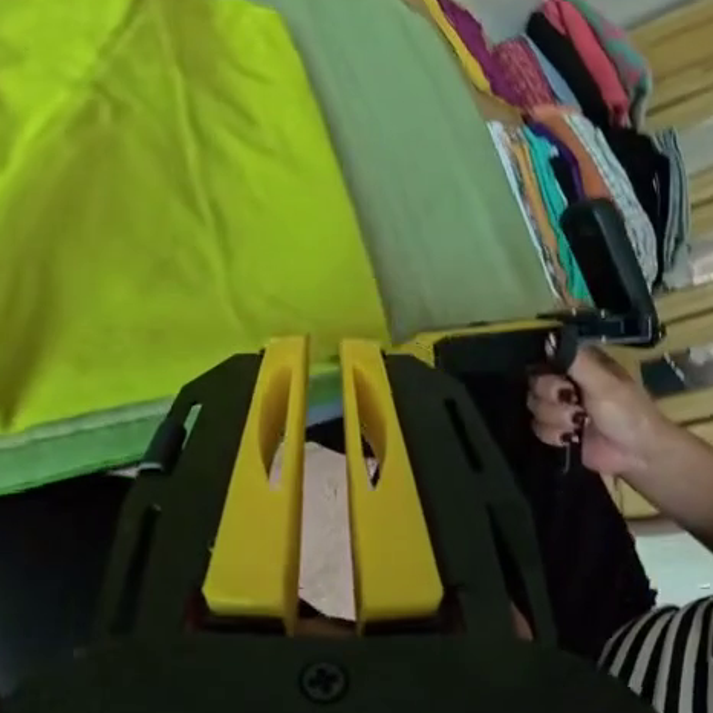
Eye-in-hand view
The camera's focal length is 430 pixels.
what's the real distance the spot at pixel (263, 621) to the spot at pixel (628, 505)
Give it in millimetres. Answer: It comes to 2151 millimetres.
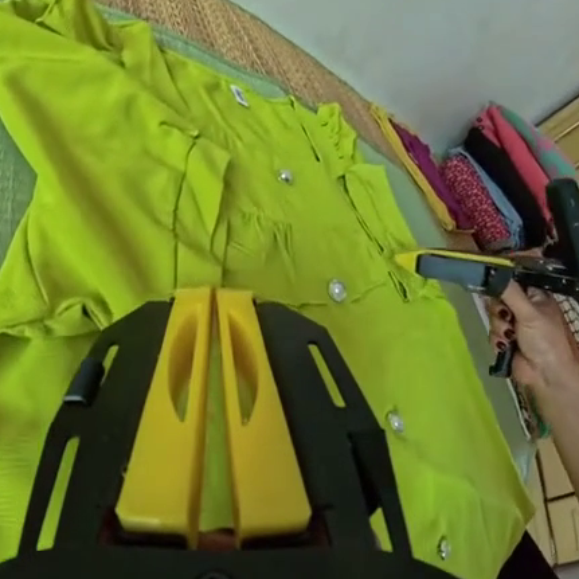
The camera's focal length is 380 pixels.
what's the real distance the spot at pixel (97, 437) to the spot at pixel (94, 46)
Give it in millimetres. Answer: It comes to 344 millimetres.
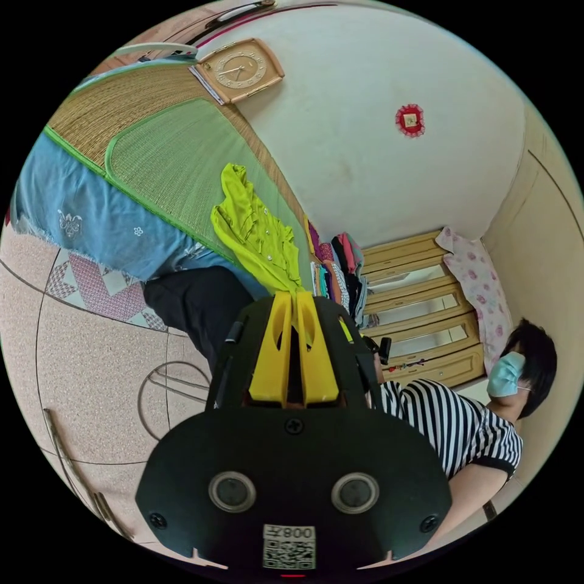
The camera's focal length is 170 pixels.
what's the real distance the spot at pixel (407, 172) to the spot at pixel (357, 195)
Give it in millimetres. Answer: It comes to 580 millimetres.
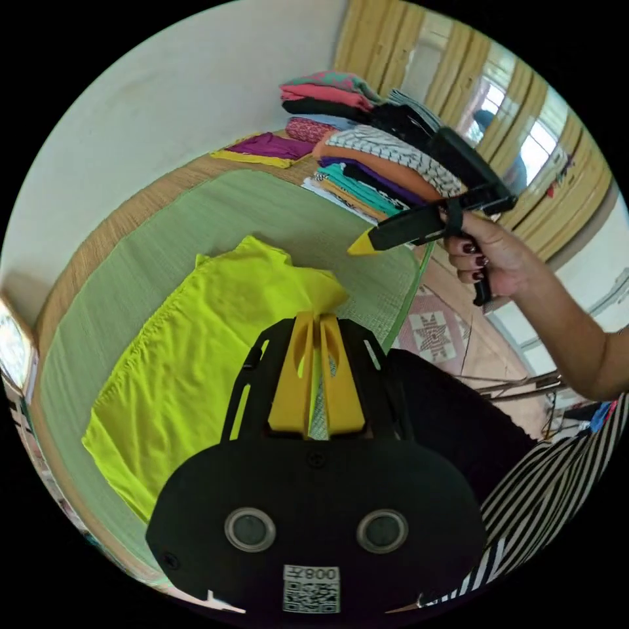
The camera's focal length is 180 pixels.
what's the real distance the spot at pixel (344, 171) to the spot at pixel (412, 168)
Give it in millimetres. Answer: It comes to 199 millimetres.
